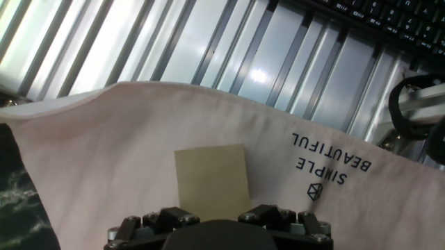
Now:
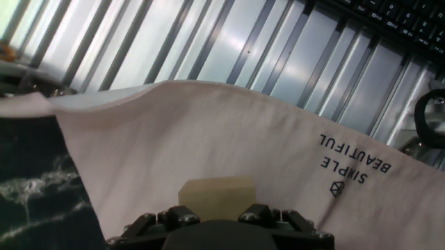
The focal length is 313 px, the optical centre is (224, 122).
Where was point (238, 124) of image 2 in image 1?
[205, 127]
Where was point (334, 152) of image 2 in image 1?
[308, 152]
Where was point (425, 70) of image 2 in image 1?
[398, 60]
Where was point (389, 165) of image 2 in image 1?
[368, 163]
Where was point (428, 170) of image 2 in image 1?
[411, 165]
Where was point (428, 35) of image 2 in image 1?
[397, 23]
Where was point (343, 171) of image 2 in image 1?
[319, 171]
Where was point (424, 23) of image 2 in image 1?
[391, 12]
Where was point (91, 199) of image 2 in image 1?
[50, 219]
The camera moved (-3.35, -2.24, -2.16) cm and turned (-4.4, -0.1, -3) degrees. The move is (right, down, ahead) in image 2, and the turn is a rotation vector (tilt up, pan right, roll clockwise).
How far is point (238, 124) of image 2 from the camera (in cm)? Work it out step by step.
In image 1: (205, 127)
Lens distortion: small
Corrected for the turn = (205, 127) rotated by (4.4, 0.1, 3) degrees = (206, 102)
Disparity in x = 206 - 238 = -32 px
Pixels from centre = 206 - 224 = -18 px
Depth = (focal length * move right - pixels from centre * move ahead) / disparity = (313 * (-3.35) - (-18) * (-2.16)) / (-32) = (-1048.55 - 38.88) / (-32) = -1087.43 / (-32) = 34.0 cm
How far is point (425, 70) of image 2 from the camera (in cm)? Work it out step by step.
In image 1: (398, 60)
Lens distortion: small
Corrected for the turn = (398, 60) rotated by (4.4, 0.1, 3) degrees = (405, 44)
Disparity in y = 44 - 70 = -26 px
Pixels from centre = 44 - 122 = -78 px
Depth = (focal length * move down - pixels from centre * move ahead) / disparity = (313 * (-2.24) - (-78) * (-2.16)) / (-26) = (-701.12 - 168.48) / (-26) = -869.6 / (-26) = 33.4 cm
